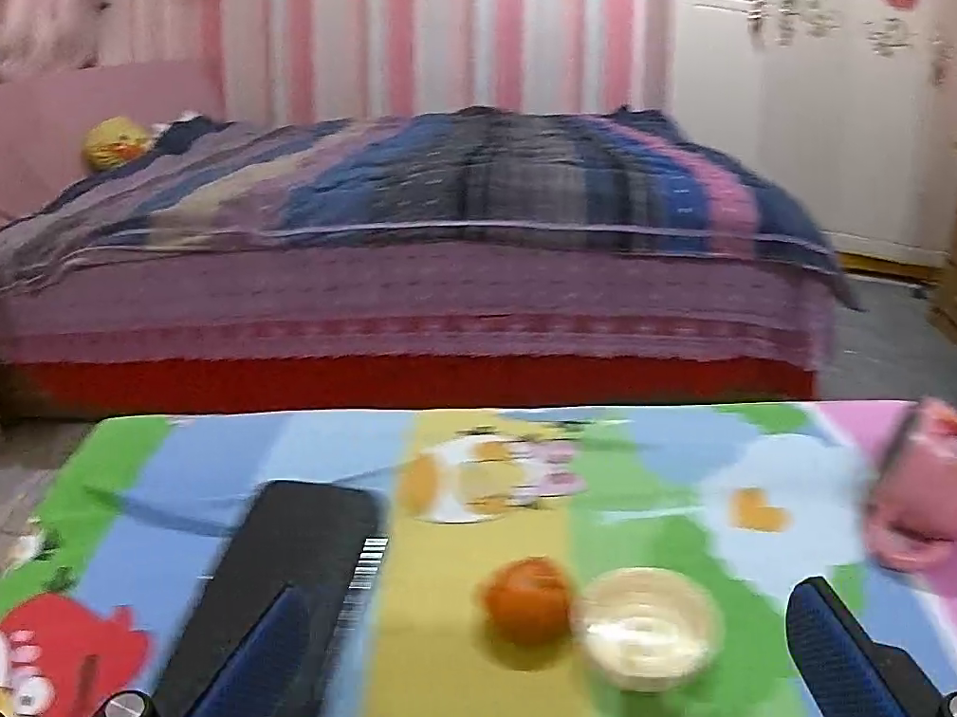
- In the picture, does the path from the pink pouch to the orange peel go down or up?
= down
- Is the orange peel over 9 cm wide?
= no
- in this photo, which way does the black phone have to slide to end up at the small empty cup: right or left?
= right
